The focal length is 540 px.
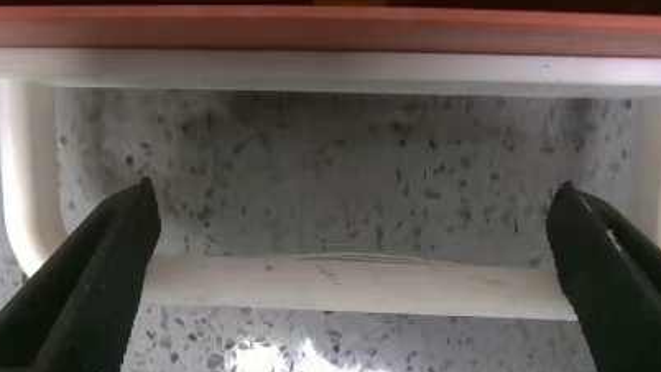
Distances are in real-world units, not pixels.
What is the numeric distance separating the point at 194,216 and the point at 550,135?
10.4 centimetres

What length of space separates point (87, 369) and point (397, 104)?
105mm

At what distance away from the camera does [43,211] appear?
0.122 meters

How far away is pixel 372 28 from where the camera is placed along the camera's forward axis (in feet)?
0.262

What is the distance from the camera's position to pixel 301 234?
0.156 meters

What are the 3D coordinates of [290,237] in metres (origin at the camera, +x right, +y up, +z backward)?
(-0.012, -0.015, -0.156)

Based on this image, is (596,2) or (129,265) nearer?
(129,265)

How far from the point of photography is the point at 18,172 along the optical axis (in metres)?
0.118

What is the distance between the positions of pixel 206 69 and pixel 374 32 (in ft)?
0.126

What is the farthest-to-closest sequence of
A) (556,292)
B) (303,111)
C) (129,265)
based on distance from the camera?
(303,111) → (556,292) → (129,265)

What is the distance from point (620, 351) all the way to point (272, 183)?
3.80 inches

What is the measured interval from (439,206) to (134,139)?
0.297ft

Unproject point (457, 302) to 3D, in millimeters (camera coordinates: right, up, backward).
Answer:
(30, -28, -127)

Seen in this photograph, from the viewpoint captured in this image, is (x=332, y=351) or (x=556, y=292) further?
(x=332, y=351)

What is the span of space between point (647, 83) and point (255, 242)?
0.339 ft

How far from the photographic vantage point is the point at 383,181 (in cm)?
15.5

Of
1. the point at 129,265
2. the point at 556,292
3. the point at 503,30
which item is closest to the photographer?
the point at 503,30

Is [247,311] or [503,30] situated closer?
[503,30]

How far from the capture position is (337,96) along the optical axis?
6.01 inches

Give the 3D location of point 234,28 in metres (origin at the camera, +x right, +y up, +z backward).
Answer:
(-0.014, 0.023, -0.079)

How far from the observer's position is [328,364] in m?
0.159

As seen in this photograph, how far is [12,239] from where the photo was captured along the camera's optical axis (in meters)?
0.120

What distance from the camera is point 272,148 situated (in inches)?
6.07
